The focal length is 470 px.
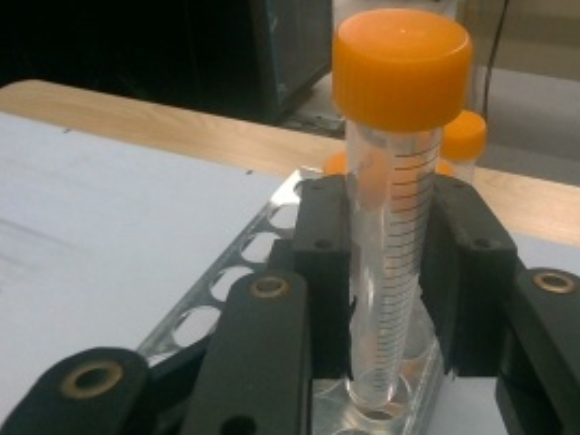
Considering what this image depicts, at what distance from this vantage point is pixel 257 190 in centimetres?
36.7

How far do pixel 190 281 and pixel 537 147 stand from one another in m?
1.629

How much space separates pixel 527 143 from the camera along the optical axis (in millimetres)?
1620

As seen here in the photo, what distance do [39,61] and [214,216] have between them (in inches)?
52.73

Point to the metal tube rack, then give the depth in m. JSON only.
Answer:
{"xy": [199, 296], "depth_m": 0.190}

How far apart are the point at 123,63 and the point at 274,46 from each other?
1.564 feet

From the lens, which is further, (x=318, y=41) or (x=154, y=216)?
(x=318, y=41)

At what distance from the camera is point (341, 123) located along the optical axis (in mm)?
1825

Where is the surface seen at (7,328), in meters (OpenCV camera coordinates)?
(-0.159, 0.063, 0.288)

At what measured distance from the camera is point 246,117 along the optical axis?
1.613 metres

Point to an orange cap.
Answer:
(402,78)

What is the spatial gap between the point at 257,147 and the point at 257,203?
117 mm

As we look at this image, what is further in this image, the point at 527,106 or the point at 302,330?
the point at 527,106

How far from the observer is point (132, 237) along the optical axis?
33.9 cm

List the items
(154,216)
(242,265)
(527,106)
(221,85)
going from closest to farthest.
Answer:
(242,265)
(154,216)
(221,85)
(527,106)

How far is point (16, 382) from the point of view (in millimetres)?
259

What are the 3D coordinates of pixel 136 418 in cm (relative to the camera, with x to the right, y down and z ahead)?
(-1.8, 2.4, 5.8)

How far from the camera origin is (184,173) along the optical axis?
0.396 metres

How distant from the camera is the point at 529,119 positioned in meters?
1.757
